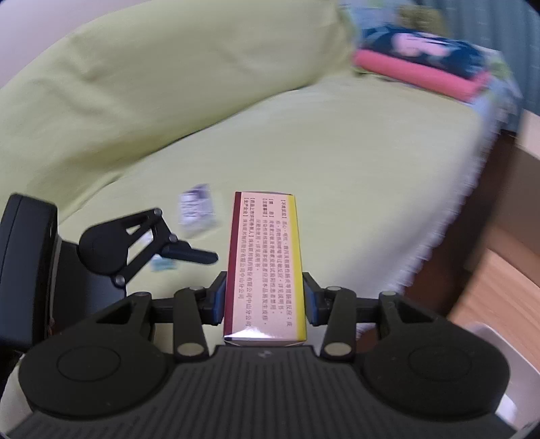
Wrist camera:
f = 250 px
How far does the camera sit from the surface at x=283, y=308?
0.115m
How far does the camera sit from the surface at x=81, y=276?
0.123m
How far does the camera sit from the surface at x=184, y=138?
0.698m
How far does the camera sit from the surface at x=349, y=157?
0.427m
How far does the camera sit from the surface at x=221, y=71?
0.630m
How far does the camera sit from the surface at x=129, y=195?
0.535m
